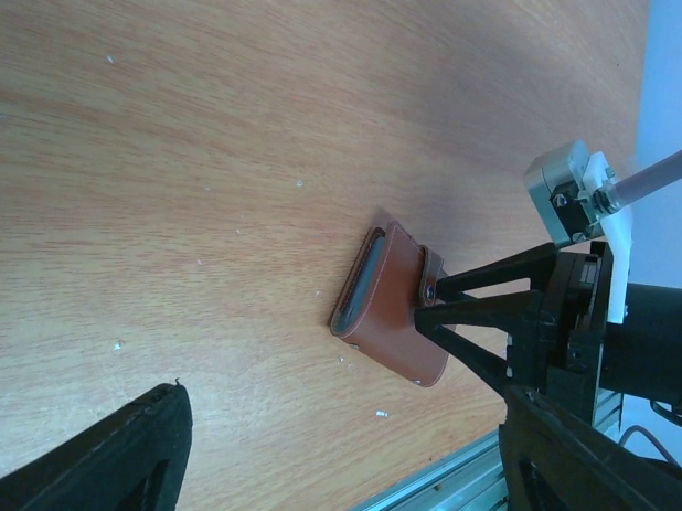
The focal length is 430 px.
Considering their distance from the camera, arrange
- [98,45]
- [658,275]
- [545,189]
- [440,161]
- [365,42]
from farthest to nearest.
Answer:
1. [658,275]
2. [440,161]
3. [365,42]
4. [545,189]
5. [98,45]

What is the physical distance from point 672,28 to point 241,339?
813mm

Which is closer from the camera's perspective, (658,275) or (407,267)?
(407,267)

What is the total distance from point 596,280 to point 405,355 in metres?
0.117

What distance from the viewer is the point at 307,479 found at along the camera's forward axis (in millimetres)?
248

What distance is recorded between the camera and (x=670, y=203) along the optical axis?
2.147ft

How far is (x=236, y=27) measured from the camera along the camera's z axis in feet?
0.641

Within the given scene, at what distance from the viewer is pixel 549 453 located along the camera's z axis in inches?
3.07

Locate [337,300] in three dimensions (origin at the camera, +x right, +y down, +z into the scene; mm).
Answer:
(-2, 26, 252)

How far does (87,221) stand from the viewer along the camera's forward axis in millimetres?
161

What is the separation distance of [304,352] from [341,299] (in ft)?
0.120

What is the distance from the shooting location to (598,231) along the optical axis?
0.601 ft

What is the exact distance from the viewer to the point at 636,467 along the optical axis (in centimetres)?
6.0

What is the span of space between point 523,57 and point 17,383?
1.403 feet

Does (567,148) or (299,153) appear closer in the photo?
(567,148)

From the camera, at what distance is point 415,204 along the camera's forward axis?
0.970 feet

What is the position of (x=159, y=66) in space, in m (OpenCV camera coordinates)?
(-0.073, -0.076, 0.174)

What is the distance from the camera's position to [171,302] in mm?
185

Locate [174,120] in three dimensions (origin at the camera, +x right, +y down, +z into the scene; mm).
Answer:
(-69, -56, 180)

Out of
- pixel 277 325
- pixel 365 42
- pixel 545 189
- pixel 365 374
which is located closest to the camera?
pixel 545 189

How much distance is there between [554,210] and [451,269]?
0.148m

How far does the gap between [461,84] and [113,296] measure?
0.908ft

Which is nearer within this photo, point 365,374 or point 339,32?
point 339,32
